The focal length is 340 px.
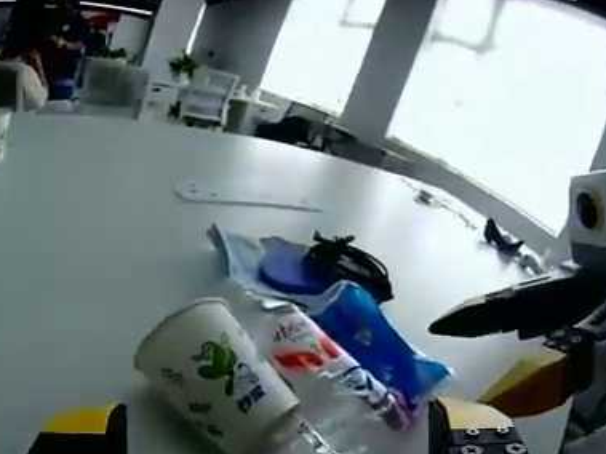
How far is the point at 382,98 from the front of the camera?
2979mm

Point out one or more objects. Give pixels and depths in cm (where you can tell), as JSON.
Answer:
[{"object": "white table", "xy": [10, 302], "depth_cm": 18.6}, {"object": "crushed clear bottle", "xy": [322, 381]}, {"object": "blue packet", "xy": [381, 342], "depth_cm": 28.8}, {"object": "flat pale strip", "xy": [250, 199], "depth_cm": 57.4}, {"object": "white paper cup", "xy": [218, 376], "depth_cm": 15.9}, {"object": "blue pouch", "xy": [283, 264], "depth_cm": 37.8}]

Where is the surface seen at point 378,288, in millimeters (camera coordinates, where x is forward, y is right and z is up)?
(388, 89, -71)

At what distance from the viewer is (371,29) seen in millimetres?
3116

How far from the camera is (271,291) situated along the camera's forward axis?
32.9 cm

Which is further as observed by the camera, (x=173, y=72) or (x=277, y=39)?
(x=277, y=39)

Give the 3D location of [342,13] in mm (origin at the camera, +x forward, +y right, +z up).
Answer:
(3379, 526, 2500)

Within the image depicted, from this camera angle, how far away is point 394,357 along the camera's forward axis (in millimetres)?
276

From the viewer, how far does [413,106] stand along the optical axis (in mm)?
2797

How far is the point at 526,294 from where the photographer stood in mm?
198

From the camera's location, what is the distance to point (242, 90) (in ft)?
11.608

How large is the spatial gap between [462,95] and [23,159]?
2.877 m

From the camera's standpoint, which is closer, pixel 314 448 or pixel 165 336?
pixel 165 336

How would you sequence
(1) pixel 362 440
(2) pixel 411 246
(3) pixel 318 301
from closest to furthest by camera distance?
(1) pixel 362 440 → (3) pixel 318 301 → (2) pixel 411 246

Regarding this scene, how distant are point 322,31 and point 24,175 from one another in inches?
158.53

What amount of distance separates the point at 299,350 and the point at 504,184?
254.3cm

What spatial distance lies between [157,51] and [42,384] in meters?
5.692

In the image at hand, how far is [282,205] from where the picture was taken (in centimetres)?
59.8
